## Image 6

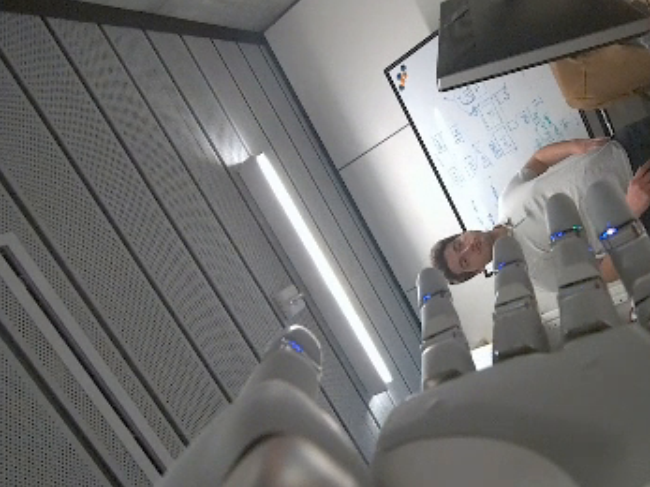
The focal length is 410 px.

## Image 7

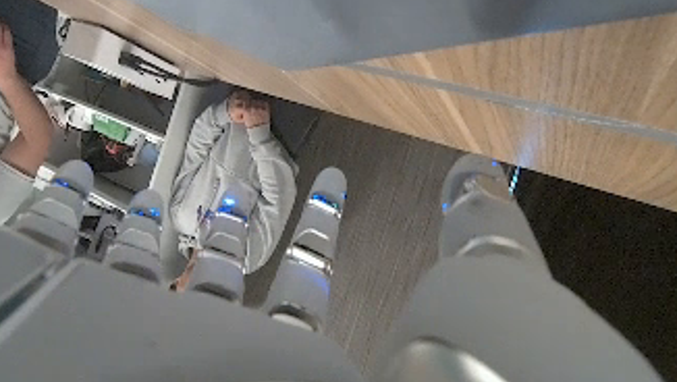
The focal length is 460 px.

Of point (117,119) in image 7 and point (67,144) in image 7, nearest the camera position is point (117,119) in image 7.
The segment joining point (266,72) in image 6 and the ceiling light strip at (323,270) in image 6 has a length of 117 centimetres.
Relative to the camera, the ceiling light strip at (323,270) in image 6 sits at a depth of 198 centimetres.
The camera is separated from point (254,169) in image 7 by 147 centimetres.
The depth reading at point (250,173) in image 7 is 147 centimetres.
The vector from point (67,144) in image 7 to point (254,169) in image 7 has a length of 102 centimetres.
